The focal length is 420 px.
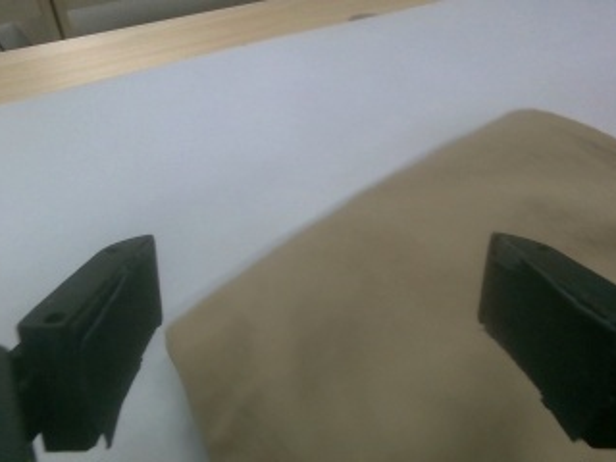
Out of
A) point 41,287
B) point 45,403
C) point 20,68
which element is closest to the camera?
point 45,403

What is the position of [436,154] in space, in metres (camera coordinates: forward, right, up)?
(0.236, 0.070, 0.042)

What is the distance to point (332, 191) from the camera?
212 mm

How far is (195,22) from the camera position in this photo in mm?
345

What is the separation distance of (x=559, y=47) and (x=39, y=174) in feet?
1.331

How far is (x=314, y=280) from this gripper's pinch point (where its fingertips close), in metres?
0.059

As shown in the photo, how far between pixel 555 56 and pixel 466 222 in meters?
0.239

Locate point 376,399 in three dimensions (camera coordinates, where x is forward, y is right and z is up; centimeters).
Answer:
(13.3, 2.1, -5.3)

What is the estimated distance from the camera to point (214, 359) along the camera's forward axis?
0.145 m

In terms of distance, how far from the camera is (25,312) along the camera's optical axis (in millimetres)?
145

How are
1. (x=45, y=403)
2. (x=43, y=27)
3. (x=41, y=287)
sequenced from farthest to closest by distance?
1. (x=43, y=27)
2. (x=41, y=287)
3. (x=45, y=403)

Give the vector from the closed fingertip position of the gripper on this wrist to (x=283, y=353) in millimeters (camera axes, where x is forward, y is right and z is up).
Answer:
(37, -11, -38)

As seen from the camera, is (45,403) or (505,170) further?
(505,170)

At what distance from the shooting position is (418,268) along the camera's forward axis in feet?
0.595

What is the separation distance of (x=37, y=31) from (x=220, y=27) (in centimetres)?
108.0

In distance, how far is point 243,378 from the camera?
14.2 centimetres

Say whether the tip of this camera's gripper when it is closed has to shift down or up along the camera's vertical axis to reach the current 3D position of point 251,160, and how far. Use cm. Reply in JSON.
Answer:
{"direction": "up", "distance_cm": 4.3}

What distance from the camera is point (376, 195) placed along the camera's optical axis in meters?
0.209

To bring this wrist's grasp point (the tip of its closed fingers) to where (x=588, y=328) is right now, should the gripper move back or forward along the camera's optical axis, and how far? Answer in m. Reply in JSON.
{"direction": "back", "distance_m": 0.043}

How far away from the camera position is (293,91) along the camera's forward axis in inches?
10.40

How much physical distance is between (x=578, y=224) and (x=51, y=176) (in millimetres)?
257

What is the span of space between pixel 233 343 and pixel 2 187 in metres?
0.130

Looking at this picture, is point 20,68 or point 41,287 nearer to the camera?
point 41,287

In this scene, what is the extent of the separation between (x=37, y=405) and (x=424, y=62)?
0.321m

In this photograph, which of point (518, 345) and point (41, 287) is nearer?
point (518, 345)

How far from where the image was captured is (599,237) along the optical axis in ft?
0.691

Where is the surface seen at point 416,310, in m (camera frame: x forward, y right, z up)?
(0.168, 0.042, -0.031)
